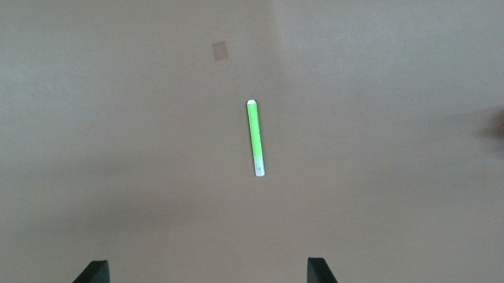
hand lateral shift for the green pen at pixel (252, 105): 2 inches to the right
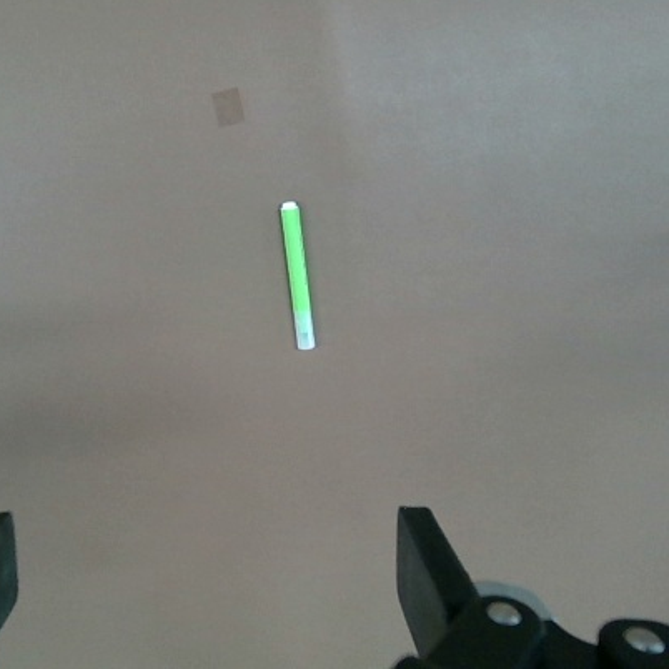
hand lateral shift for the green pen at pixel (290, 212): 2 inches to the right
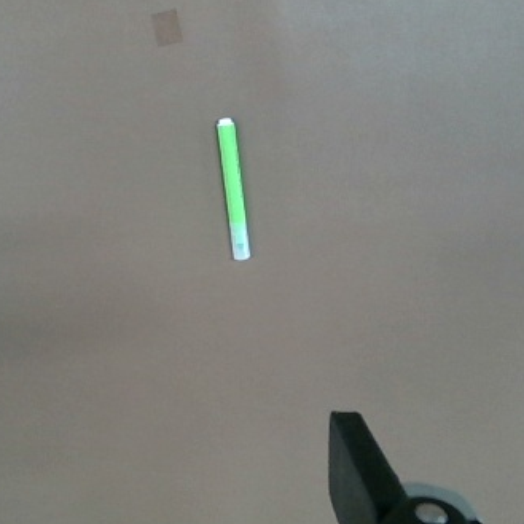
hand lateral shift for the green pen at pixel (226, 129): 2 inches to the right
